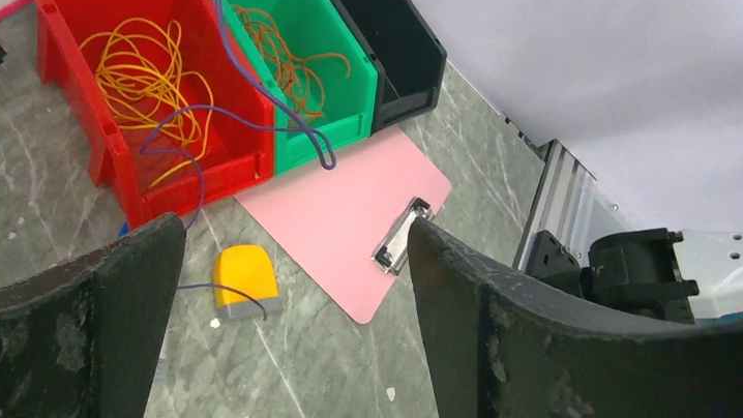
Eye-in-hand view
Suppose the picture is rotated 270 degrees counterclockwise. Is the yellow block at (244,277) then in the top or bottom half? top
If the yellow block at (244,277) were slid left in the camera's view with the gripper held still, would the two get closer? no
